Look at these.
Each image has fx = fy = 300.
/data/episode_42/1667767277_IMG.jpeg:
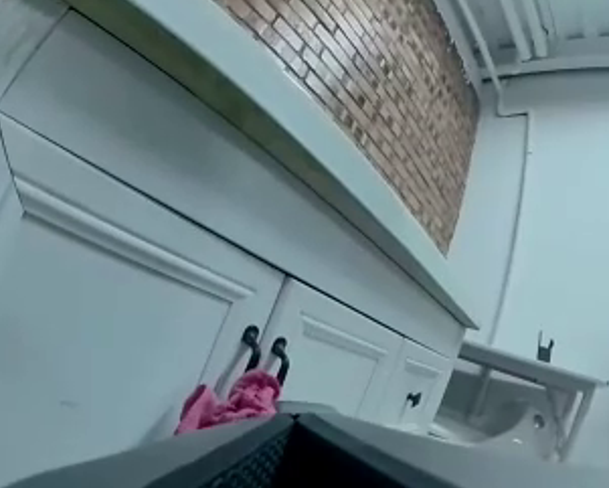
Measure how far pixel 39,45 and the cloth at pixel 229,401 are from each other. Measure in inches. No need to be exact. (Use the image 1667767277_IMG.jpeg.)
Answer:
Close to 12 inches.
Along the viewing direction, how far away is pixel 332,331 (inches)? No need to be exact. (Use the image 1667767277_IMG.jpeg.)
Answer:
The camera is 15 inches from pixel 332,331.
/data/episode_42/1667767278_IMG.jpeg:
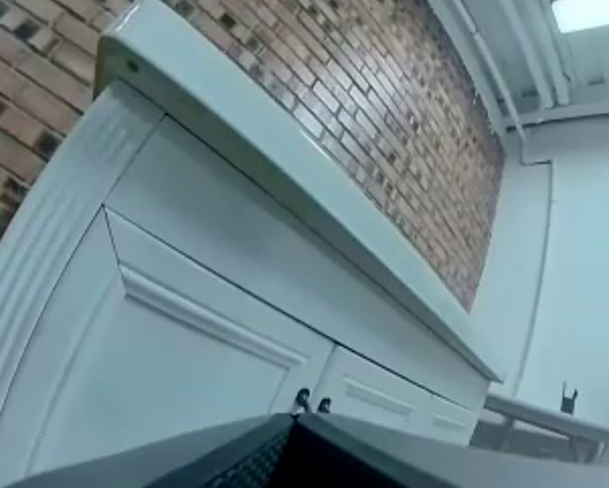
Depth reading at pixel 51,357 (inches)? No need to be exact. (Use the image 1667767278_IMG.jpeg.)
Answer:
Its depth is about 7 inches.
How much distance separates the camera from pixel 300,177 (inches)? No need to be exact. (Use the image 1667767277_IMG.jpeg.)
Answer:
Looks like 12 inches.
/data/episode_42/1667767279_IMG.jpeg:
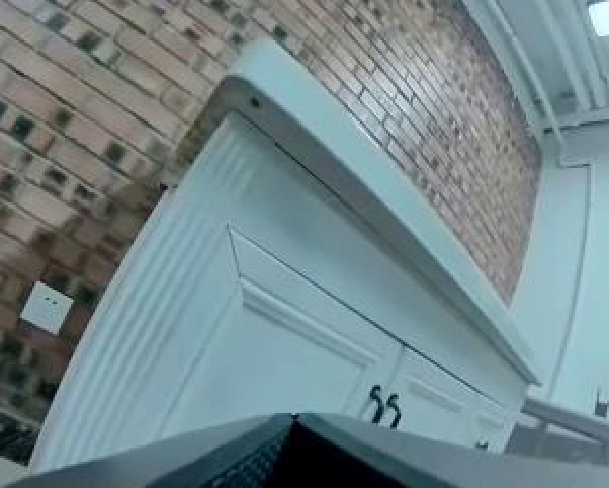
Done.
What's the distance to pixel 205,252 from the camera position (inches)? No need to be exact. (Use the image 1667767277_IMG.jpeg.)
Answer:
Its depth is about 10 inches.
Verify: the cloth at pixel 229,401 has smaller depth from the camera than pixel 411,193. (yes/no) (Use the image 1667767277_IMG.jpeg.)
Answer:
Yes
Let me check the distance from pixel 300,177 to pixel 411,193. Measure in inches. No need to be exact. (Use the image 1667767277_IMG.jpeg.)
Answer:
Close to 48 inches.
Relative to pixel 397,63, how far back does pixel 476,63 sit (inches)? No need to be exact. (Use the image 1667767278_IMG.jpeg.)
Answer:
Pixel 476,63 sits 23 inches further back.
